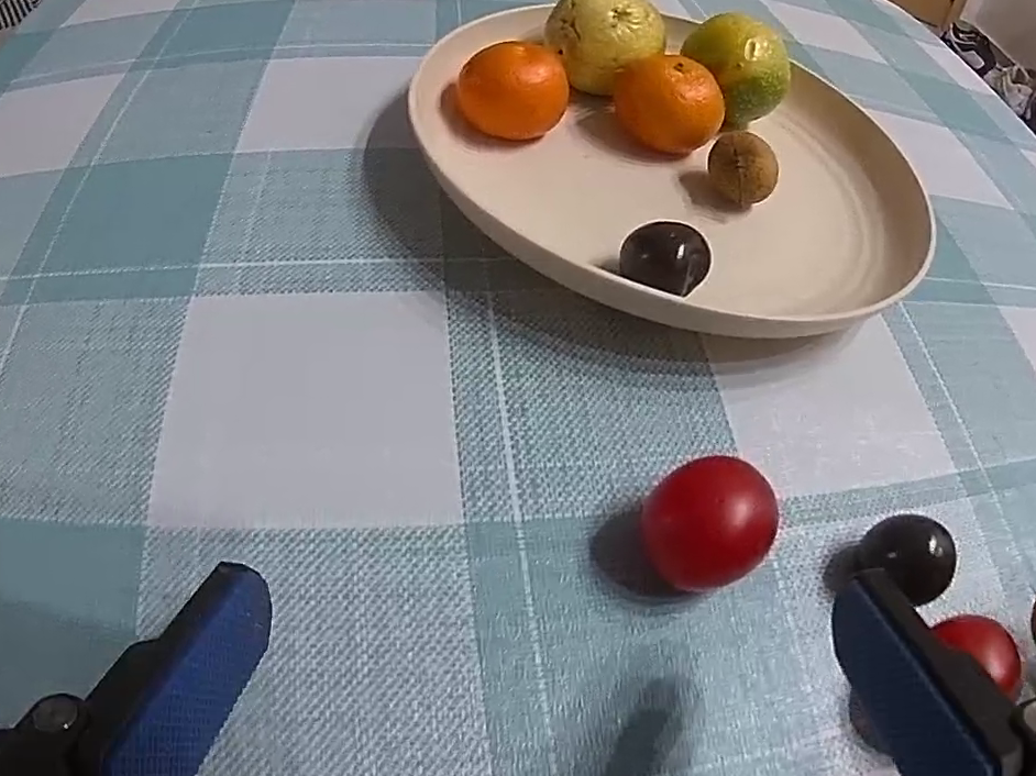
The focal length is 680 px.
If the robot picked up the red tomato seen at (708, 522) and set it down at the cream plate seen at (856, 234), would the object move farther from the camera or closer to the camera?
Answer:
farther
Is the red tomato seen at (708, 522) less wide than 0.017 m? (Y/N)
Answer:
N
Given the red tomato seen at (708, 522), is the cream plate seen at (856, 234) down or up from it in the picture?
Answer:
up
